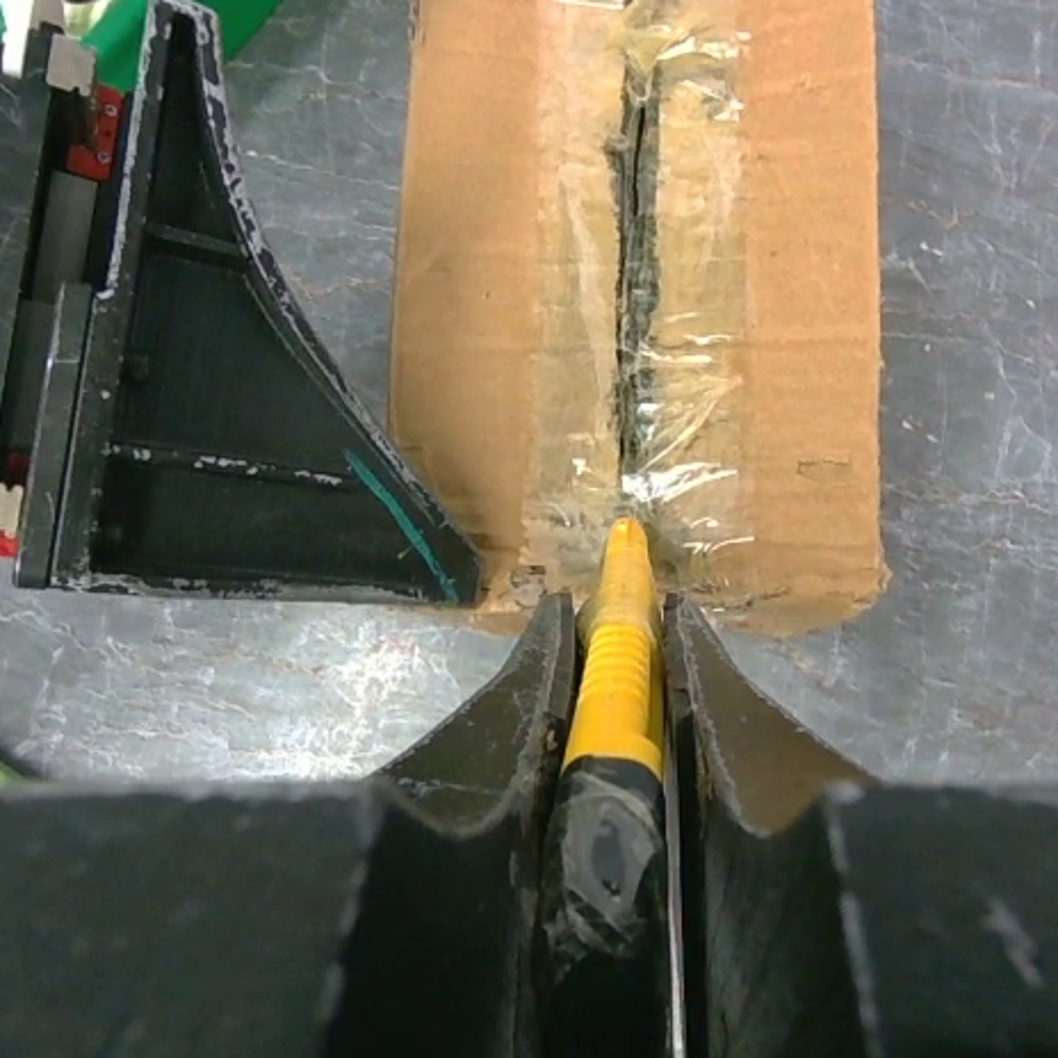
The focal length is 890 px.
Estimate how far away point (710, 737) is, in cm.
8.8
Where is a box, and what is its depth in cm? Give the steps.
Position in the image: (641, 272)
Endpoints: (397, 297), (879, 297)
Size in pixels = 879 - 397 = 482 px
Actual size ≈ 11.4 cm
Depth = focal length · actual size / size in pixels = 890 · 11.4 / 482 = 21.0 cm
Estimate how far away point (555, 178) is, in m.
0.221
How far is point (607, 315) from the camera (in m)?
0.215
